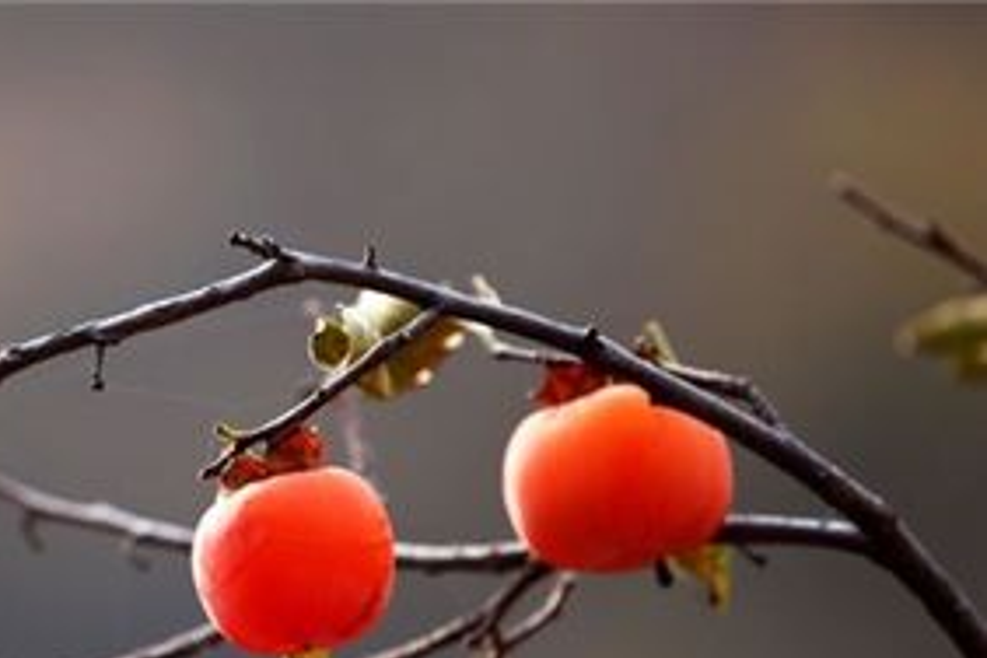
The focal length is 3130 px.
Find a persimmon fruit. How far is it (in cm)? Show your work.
Pixel: (614, 481)
Opposite edges: (502, 484), (729, 477)
Span in pixels = √((729 - 502)² + (484 - 477)²) = 227 px
Physical span ≈ 5.1 cm
Distance = focal length · physical span / span in pixels = 3130 · 5.1 / 227 = 70.3 cm
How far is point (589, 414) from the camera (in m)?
0.712
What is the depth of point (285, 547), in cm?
69.1
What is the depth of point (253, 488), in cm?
70.5
